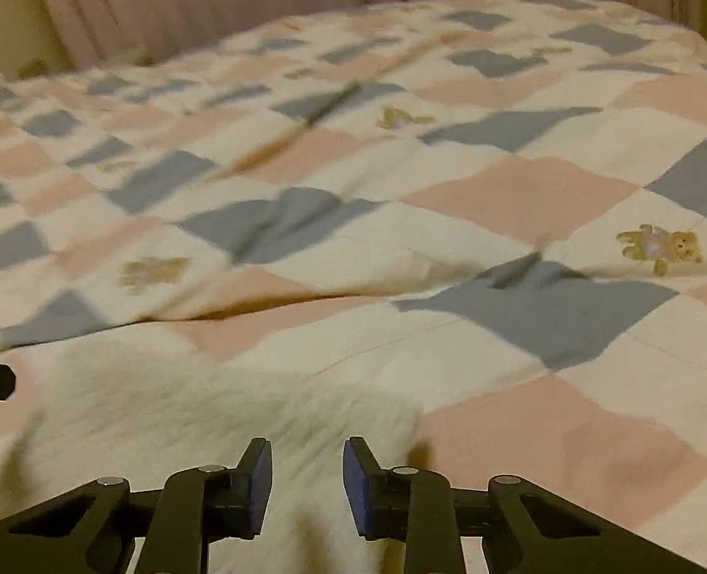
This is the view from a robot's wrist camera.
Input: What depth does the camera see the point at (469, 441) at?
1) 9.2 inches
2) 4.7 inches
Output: 1
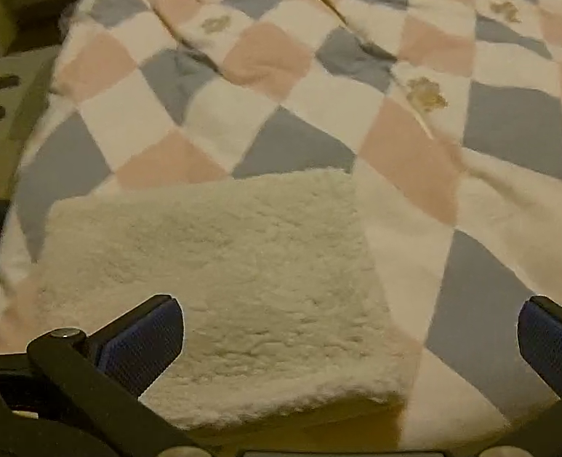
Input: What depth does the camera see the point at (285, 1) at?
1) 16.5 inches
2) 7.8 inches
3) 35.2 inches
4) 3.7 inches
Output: 3
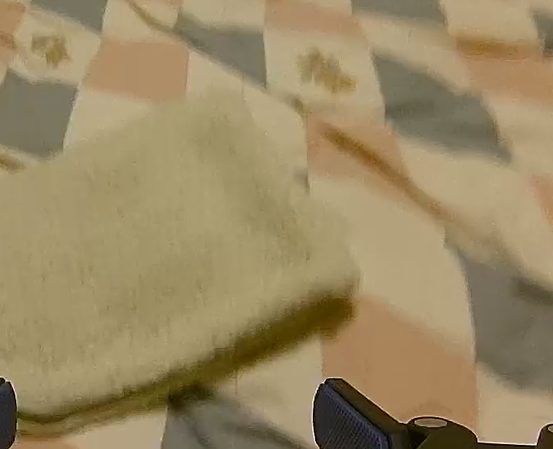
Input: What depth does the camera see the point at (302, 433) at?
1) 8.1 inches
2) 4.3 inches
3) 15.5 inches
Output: 3
